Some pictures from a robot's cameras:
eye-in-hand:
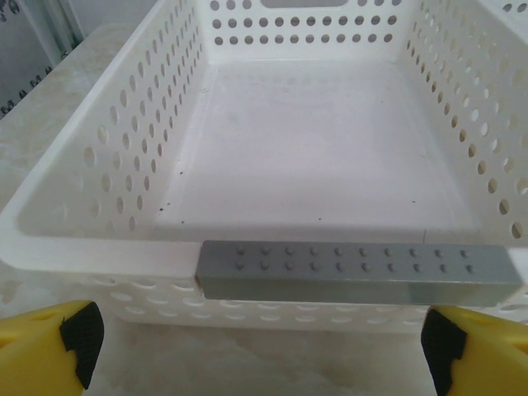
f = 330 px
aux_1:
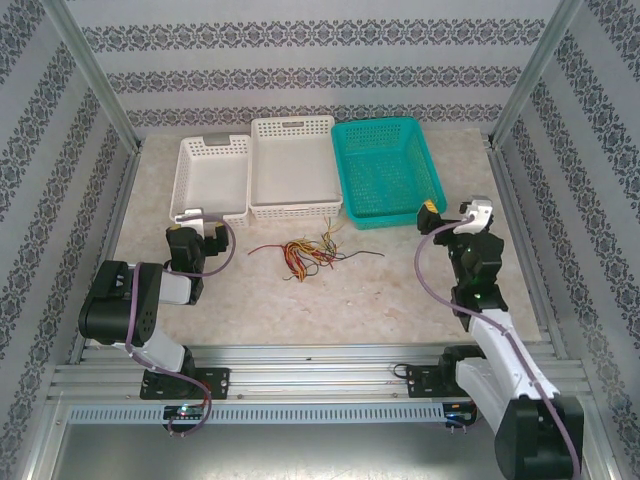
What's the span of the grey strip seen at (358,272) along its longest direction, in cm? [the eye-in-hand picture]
8.0
